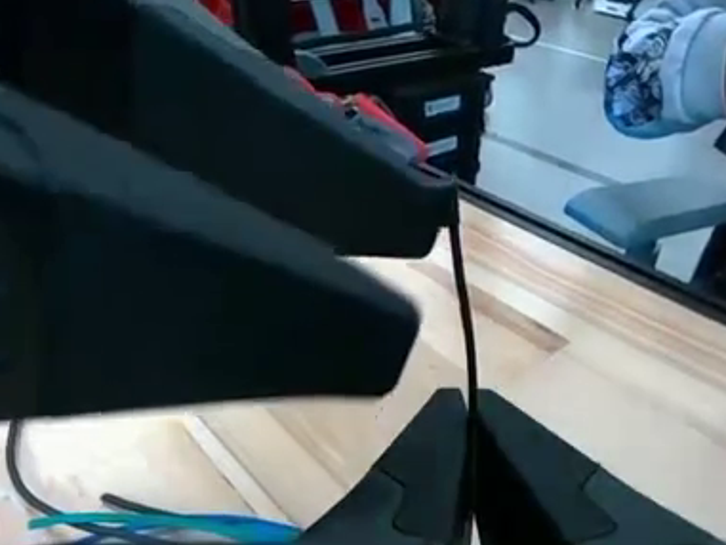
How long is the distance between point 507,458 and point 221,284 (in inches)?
1.60

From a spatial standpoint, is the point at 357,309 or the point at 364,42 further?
the point at 364,42

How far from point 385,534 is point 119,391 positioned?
0.108ft

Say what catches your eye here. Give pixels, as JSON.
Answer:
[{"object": "ziptie", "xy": [467, 340]}]

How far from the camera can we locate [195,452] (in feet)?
0.650

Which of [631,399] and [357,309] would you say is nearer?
[357,309]

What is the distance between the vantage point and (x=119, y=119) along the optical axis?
0.339 feet

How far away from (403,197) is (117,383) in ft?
0.175

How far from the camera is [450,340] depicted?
9.71 inches

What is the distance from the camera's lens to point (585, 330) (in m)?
0.250

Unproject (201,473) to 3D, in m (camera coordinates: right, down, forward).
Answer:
(-0.050, 0.062, 0.191)

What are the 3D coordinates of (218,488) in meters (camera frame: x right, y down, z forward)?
(-0.043, 0.065, 0.185)

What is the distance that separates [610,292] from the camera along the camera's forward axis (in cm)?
27.4

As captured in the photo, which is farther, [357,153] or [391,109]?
[391,109]

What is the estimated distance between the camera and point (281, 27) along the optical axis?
1.493 ft

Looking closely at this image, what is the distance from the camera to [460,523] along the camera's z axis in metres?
0.063

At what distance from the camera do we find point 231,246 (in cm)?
6.6
